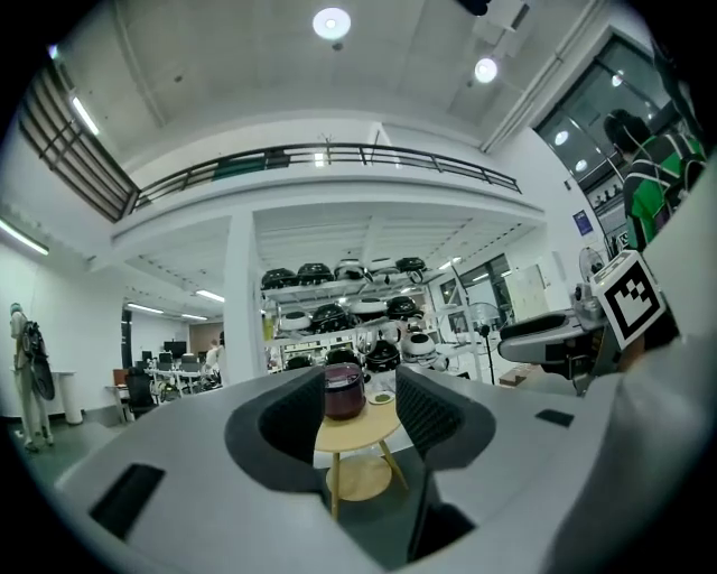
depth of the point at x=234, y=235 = 1.3 m.
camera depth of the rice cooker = 0.7 m.
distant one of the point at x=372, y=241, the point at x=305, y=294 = The point at x=372, y=241.
